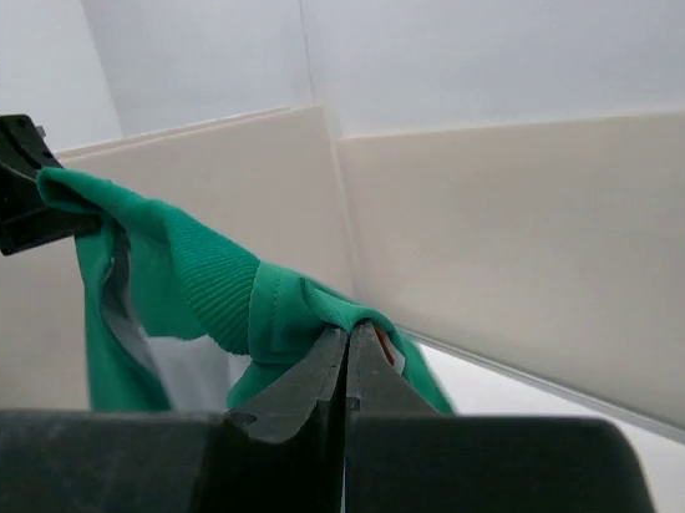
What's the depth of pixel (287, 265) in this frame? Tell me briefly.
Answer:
45.7 in, roughly.
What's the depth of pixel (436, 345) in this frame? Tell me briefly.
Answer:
43.9 in, roughly.
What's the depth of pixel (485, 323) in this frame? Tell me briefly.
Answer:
40.5 in, roughly.
